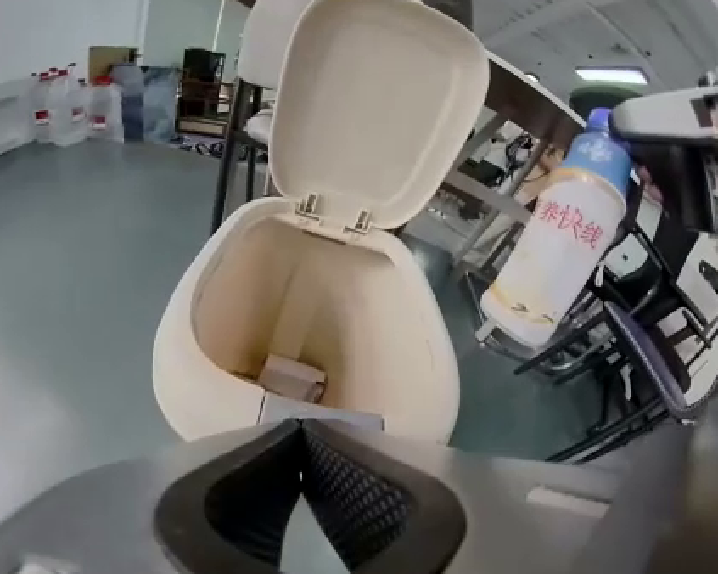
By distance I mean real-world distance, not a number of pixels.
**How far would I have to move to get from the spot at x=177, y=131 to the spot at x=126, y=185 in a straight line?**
roughly 252.2 centimeters

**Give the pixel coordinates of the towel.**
The camera can't see the towel from here.

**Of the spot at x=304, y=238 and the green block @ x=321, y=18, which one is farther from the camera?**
I can't tell, because I don't see any green block.

